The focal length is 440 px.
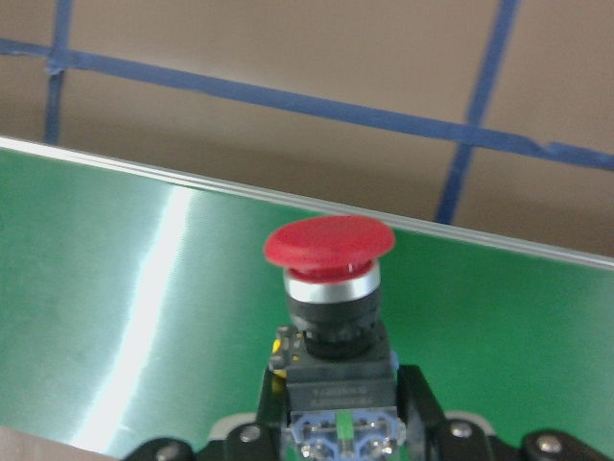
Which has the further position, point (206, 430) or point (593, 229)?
point (593, 229)

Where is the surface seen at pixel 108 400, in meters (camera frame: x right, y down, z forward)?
(-0.099, 0.084, 0.216)

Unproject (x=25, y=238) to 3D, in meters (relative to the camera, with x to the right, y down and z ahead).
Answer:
(-0.133, 0.005, 0.205)

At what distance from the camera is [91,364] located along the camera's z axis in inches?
8.40

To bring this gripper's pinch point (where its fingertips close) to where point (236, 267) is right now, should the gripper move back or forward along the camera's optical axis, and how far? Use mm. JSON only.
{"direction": "forward", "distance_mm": 34}

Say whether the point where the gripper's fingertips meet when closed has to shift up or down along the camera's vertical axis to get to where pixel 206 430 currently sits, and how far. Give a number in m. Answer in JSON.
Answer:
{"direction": "down", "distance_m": 0.037}

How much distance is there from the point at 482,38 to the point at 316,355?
0.18 metres

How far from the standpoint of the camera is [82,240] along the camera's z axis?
0.659 feet

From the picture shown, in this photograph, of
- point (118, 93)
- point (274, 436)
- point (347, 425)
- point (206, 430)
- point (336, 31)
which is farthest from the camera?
point (118, 93)

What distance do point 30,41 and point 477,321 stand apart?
0.935 ft

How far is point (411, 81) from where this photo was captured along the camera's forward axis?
234 millimetres

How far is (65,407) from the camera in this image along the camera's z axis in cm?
22.0

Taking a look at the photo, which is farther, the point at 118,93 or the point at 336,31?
the point at 118,93

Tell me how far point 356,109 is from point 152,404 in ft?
0.60

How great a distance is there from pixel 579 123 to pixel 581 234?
59mm

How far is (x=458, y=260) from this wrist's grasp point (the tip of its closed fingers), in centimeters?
7.0

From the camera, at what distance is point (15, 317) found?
0.703ft

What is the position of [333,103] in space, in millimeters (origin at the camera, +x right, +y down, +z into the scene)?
(11, -68, 241)

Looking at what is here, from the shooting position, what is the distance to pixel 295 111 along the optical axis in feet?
0.80

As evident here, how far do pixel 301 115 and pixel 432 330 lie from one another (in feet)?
0.43

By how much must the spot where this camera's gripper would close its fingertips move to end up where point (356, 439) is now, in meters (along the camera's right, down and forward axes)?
(0.003, 0.005, -0.022)

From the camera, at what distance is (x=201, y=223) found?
19.1 cm

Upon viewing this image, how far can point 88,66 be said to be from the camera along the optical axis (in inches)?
10.03

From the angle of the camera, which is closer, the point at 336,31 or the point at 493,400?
the point at 493,400

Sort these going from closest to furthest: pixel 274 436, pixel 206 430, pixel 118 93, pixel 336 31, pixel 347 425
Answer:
pixel 274 436, pixel 347 425, pixel 206 430, pixel 336 31, pixel 118 93

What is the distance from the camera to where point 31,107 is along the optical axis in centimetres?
26.4

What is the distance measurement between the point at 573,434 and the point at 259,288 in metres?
0.15
